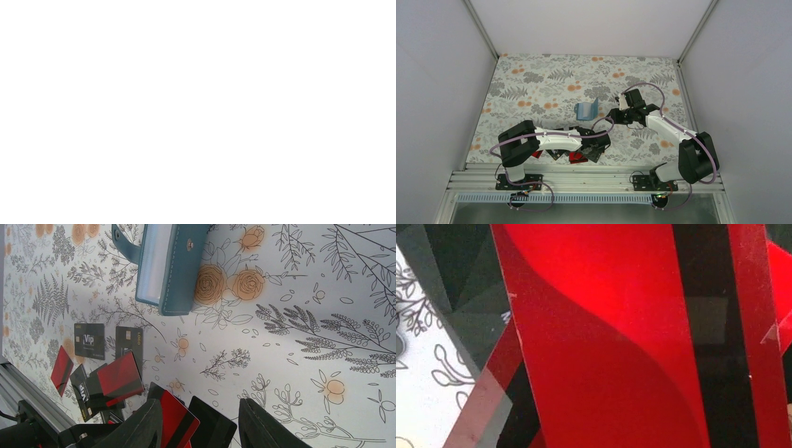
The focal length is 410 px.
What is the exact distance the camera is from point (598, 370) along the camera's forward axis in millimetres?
91

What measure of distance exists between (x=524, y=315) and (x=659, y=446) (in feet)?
0.136

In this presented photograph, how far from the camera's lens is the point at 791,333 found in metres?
0.082

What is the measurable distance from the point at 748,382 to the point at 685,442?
0.78 inches

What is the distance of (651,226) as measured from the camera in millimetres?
82

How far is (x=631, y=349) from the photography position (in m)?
0.089

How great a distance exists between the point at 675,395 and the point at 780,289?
0.105ft

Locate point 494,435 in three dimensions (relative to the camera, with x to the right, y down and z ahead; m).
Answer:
(-0.023, 0.023, 0.102)

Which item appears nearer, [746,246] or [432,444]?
[746,246]

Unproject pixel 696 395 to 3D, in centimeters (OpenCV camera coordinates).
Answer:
(2.2, 1.3, 8.7)

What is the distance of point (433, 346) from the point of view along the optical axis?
9.9cm

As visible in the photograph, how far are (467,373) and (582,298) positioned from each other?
33 millimetres

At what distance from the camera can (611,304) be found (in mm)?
87

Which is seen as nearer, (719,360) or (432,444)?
(719,360)

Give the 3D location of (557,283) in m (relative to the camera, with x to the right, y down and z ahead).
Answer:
(-0.007, -0.011, 0.088)

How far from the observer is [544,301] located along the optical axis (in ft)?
0.295

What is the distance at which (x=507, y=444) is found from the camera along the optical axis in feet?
0.335

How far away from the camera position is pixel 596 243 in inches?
3.32

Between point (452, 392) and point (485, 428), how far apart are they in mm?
11
